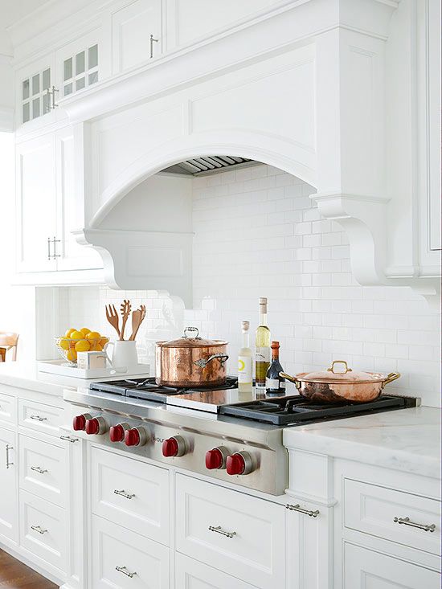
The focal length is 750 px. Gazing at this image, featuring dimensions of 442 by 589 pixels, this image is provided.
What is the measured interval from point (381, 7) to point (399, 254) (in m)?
0.80

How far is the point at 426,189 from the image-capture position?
2.37 meters

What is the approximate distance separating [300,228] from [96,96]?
1095mm

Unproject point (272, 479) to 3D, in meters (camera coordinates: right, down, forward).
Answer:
(0.16, 0.57, 2.31)

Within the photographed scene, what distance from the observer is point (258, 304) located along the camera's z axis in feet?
11.3

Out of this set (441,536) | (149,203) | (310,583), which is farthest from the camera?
(149,203)

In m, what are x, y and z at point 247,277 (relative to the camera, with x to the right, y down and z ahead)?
(0.13, -0.08, 3.50)

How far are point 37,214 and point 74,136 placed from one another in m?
0.78

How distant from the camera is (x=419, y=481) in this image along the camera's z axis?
1.96 metres

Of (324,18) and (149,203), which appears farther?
(149,203)

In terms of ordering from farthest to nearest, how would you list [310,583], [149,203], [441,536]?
[149,203] > [310,583] > [441,536]

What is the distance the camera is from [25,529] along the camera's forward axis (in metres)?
3.89

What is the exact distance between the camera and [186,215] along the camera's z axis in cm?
383

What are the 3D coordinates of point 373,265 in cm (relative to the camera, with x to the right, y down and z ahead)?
(49, -9, 242)

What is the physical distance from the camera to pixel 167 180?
3756mm

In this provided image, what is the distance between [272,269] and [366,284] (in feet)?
3.04

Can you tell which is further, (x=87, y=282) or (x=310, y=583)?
(x=87, y=282)

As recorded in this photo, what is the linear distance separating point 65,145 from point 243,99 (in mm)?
1563

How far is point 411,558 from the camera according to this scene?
1.99m

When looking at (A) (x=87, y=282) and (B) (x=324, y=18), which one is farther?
(A) (x=87, y=282)

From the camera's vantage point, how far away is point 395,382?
283 centimetres

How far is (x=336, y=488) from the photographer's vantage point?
2193 millimetres

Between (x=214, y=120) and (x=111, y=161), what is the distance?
29.8 inches
